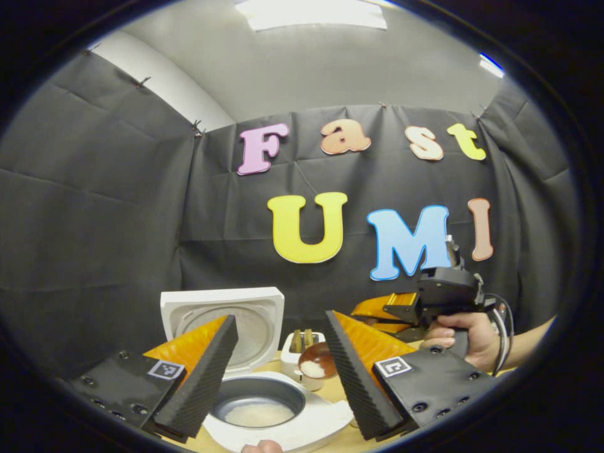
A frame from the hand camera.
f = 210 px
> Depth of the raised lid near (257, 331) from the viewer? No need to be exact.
0.37 m from the camera.
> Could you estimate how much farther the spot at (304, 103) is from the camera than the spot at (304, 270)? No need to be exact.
Estimated 1.20 m.
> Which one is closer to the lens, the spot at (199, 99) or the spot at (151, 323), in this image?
Pretty sure it's the spot at (151, 323).
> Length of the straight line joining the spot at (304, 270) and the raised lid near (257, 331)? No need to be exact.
Looks like 0.44 m.
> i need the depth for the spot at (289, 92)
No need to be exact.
Depth: 1.79 m.
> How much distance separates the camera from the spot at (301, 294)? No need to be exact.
That's 0.77 m.
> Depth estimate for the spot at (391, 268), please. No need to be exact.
About 0.73 m from the camera.
